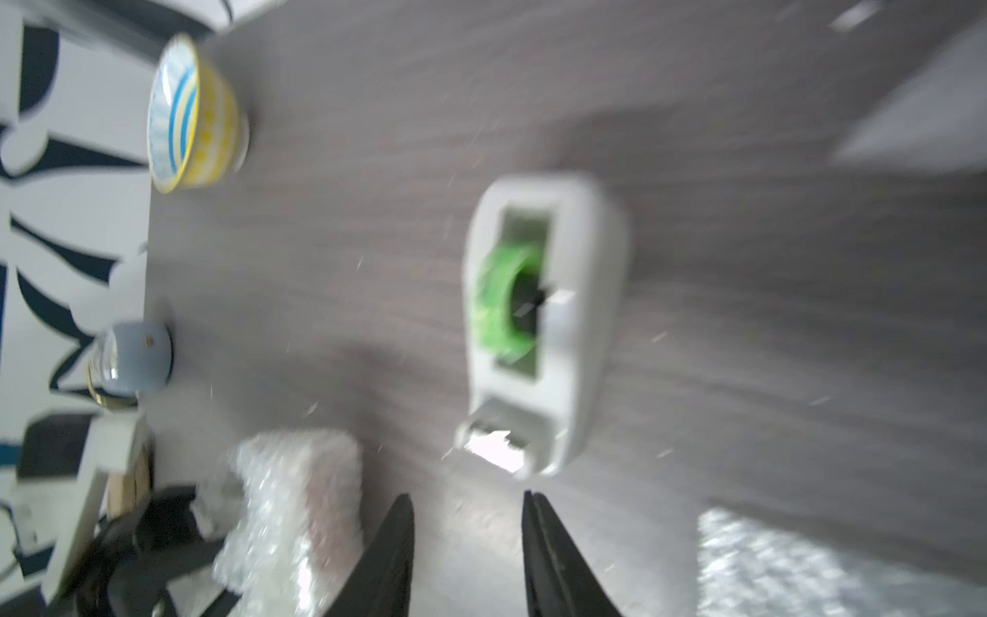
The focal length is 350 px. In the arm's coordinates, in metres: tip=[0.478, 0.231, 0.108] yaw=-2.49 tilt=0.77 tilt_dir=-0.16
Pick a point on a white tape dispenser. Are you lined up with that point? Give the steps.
White tape dispenser: at (544, 321)
Going straight down, the gripper lands at: (562, 448)
Offset right in the image ~ 0.001 m
Offset up in the image ~ 0.049 m
Image right, in the arm's axes = (cos(yaw), sin(yaw)) = (cos(-2.49), sin(-2.49)) = (-0.795, -0.606)
Image up, in the arm's axes = (-sin(yaw), cos(yaw)) = (0.606, -0.795)
Move = offset right * image right + offset up * image up = 0.001 * (-0.795, -0.606) + 0.049 * (0.606, -0.795) = (0.029, -0.040) m
New position = tip + move = (0.478, 0.231) + (0.029, -0.040) = (0.507, 0.191) m
Length of the move = sqrt(0.029**2 + (-0.040)**2) = 0.049 m
Lined up (within 0.02 m)? 0.049 >= 0.02, so no
